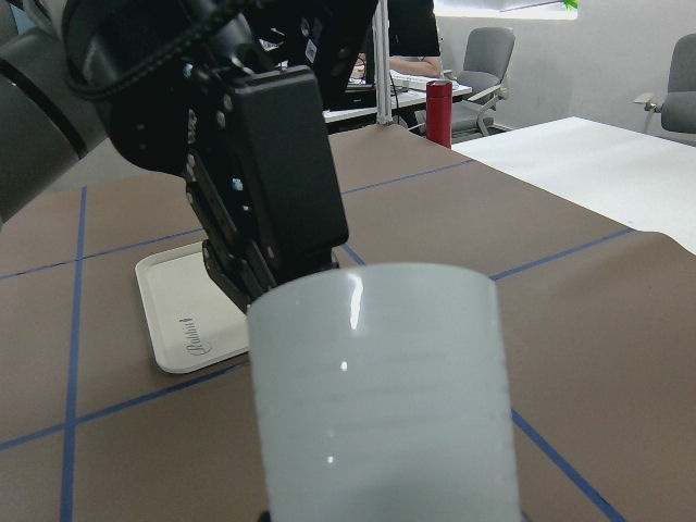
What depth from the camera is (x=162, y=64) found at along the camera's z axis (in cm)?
18.8

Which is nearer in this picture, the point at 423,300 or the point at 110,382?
the point at 423,300

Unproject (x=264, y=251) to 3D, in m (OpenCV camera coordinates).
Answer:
(-0.033, -0.003, 0.194)

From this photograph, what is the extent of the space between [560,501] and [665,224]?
2.564 feet

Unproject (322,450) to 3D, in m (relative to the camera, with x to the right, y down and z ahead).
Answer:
(-0.006, 0.044, 0.114)

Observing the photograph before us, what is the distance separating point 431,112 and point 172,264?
0.780m

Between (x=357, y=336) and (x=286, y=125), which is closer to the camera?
(x=357, y=336)

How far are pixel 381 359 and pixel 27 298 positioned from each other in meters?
0.801

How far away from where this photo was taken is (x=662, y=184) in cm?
115.0

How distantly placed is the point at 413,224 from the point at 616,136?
0.955 m

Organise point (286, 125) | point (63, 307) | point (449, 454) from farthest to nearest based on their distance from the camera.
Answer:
point (63, 307)
point (286, 125)
point (449, 454)

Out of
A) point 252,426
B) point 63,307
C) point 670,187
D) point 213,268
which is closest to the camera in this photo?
point 213,268

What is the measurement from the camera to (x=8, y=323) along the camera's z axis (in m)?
0.695

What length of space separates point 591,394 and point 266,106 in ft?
1.500

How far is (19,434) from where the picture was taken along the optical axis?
514 mm

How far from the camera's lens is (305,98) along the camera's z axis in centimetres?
17.1

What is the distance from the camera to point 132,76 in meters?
0.191

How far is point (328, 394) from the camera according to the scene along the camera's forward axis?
0.116m

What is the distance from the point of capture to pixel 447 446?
112mm

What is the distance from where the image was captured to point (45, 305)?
0.729m

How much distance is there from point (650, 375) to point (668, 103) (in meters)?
2.315

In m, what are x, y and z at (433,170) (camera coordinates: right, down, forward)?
(0.178, -0.189, 1.068)
